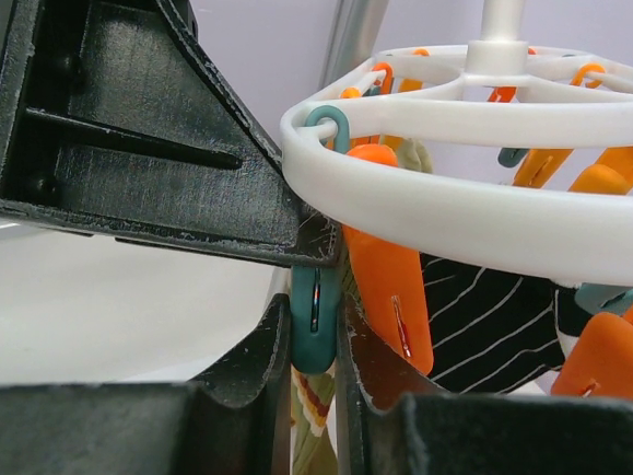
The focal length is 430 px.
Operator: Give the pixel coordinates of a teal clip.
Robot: (314, 321)
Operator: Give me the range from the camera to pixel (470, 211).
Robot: 7.9 cm.
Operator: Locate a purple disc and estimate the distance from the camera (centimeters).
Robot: Not in frame.
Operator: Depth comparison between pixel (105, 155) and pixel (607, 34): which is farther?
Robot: Pixel (607, 34).
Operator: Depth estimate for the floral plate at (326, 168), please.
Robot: Floral plate not found.
